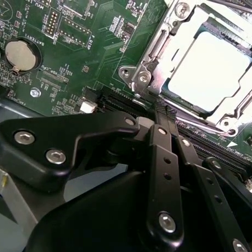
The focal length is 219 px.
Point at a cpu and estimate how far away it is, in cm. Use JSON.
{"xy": [216, 69], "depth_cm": 14.0}
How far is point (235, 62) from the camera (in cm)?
13.8
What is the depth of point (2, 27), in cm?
14.0
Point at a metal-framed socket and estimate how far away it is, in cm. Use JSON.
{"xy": [149, 61], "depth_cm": 14.1}
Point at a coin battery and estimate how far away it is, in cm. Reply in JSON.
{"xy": [22, 55], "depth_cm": 14.2}
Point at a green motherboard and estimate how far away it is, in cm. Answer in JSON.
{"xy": [78, 33], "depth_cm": 14.0}
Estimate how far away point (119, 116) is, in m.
0.112
